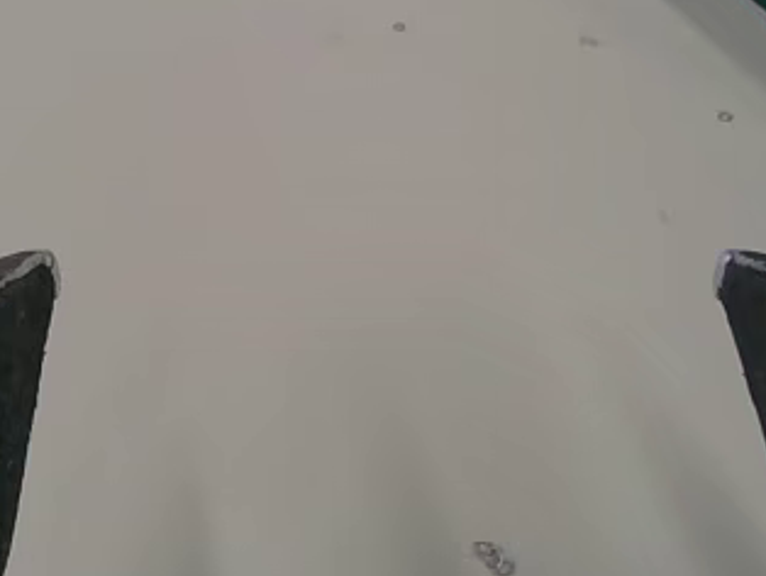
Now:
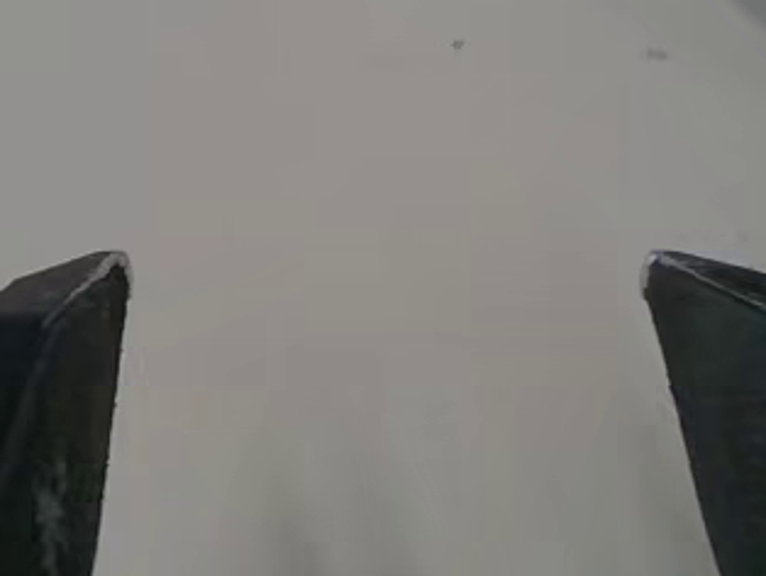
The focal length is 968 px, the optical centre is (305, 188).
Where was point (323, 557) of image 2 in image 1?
[252, 473]
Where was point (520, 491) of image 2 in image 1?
[446, 417]
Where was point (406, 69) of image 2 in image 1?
[351, 42]
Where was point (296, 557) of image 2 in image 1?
[226, 473]
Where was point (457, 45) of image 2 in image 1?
[401, 23]
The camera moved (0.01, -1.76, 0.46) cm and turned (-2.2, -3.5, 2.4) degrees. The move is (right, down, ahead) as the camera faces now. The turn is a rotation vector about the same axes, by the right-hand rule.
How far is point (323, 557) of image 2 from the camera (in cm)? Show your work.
Match in image 1: (252, 473)
Lens distortion: small
Corrected for the turn = (252, 473) rotated by (2.2, 3.5, -2.4) degrees = (322, 433)
Shift in y = 433 − 557 = -124 px
Pixels from centre = 433 − 188 = 245 px
Depth = (focal length × move down − pixels from centre × move ahead) / shift = (968 × (-1.76) − 245 × 0.46) / (-124) = (-1703.68 − 112.7) / (-124) = -1816.38 / (-124) = 14.6 cm
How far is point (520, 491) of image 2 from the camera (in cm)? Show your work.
Match in image 1: (446, 417)
Lens distortion: small
Corrected for the turn = (446, 417) rotated by (2.2, 3.5, -2.4) degrees = (514, 373)
Shift in y = 373 − 491 = -118 px
Pixels from centre = 373 − 188 = 185 px
Depth = (focal length × move down − pixels from centre × move ahead) / shift = (968 × (-1.76) − 185 × 0.46) / (-118) = (-1703.68 − 85.1) / (-118) = -1788.78 / (-118) = 15.2 cm
